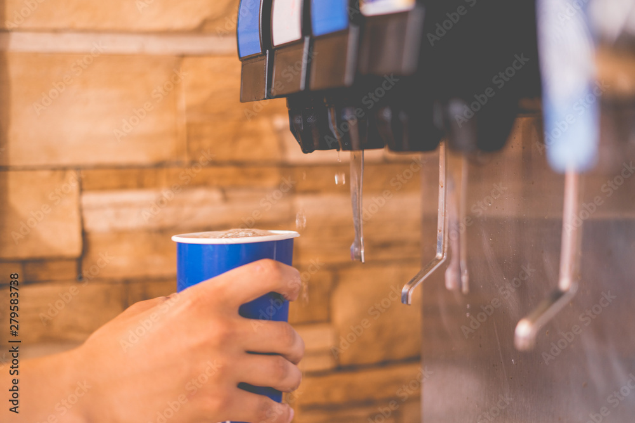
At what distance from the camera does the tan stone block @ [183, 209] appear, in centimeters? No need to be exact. Around 85 cm
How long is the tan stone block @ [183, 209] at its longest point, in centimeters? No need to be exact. Around 24 cm
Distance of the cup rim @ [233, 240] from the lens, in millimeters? Around 526 mm
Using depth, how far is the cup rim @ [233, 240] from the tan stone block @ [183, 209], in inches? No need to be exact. Around 13 in
